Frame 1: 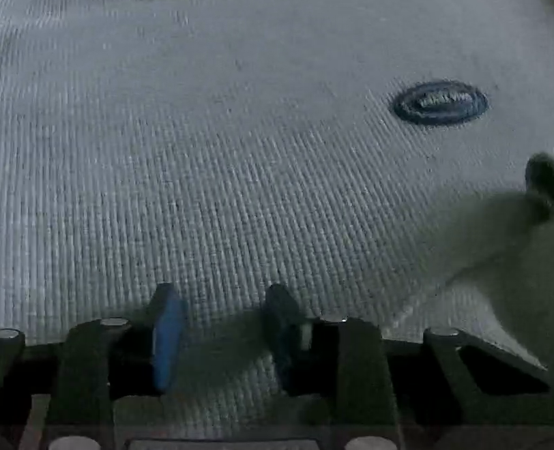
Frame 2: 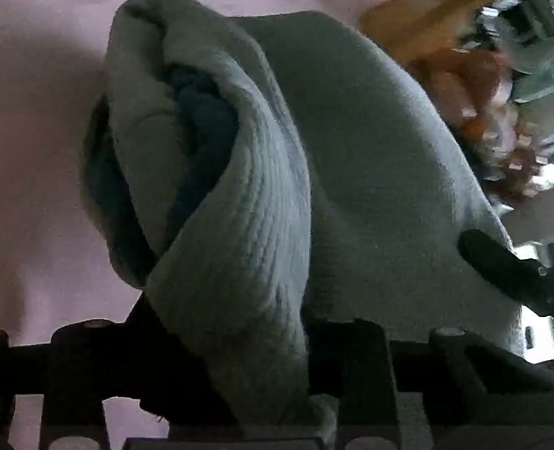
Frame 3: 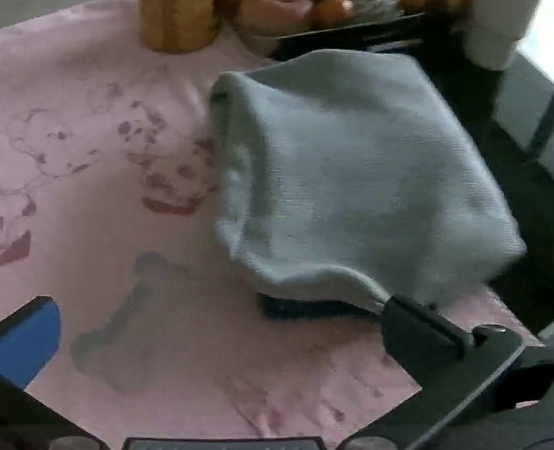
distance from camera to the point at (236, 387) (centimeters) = 26.4
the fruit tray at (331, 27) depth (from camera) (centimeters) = 49.2
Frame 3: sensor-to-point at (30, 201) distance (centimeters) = 33.0
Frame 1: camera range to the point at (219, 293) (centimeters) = 16.0
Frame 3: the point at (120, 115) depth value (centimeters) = 39.4
